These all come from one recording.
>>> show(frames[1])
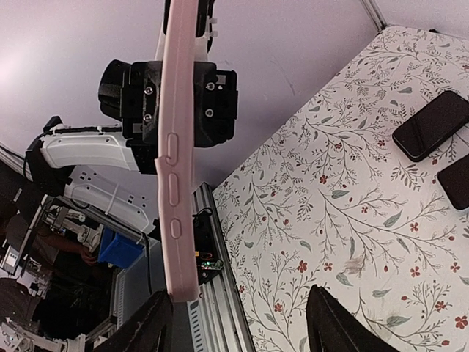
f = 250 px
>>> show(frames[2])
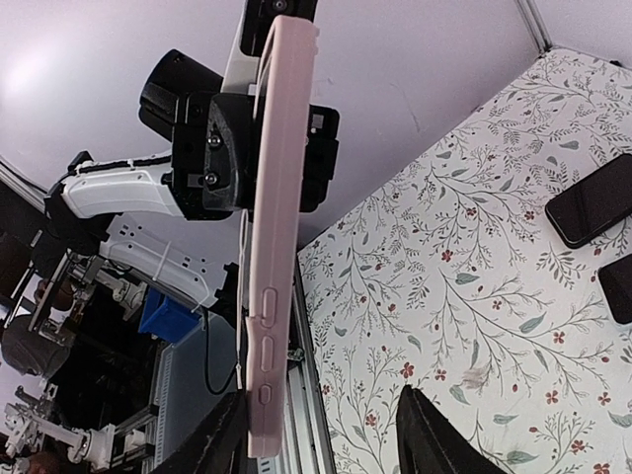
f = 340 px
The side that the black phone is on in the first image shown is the right.
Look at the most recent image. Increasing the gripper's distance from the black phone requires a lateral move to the left.
